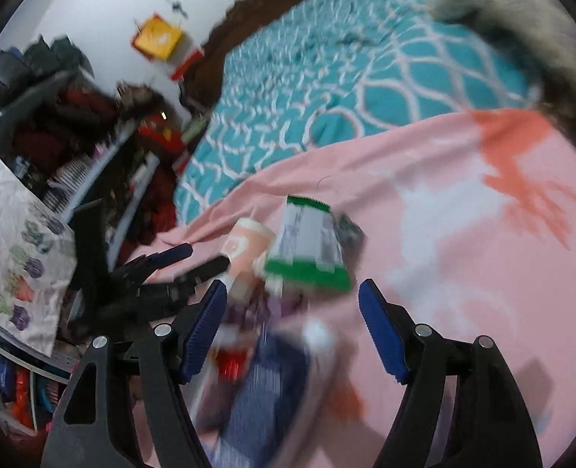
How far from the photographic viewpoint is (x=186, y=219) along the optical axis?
50.1 cm

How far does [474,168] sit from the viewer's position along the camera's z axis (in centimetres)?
16.4

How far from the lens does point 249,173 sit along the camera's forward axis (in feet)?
1.255

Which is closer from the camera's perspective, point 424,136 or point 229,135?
point 424,136

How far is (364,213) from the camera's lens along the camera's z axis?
0.220 metres

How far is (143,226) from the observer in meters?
1.468

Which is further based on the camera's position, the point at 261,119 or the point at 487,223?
the point at 261,119

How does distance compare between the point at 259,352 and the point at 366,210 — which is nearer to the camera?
the point at 259,352

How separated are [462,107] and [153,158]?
2023mm

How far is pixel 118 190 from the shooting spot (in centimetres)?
130.5

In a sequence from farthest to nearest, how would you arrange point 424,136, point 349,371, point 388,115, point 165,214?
point 165,214
point 388,115
point 424,136
point 349,371

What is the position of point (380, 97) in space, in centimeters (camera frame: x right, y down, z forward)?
(13.7, -20.1, 28.4)

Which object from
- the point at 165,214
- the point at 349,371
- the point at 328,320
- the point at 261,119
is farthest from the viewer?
the point at 165,214

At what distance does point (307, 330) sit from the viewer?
142mm

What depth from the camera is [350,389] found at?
0.137 metres

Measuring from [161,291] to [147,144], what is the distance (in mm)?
1929

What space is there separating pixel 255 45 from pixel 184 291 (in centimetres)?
176.8

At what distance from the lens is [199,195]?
49.8cm

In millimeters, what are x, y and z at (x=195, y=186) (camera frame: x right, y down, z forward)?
(-220, -113, 520)

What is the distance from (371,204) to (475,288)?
128mm

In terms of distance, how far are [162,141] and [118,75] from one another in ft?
3.082

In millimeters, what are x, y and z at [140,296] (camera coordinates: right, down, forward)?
(-105, 46, 139)

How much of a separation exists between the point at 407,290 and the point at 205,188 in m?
0.460
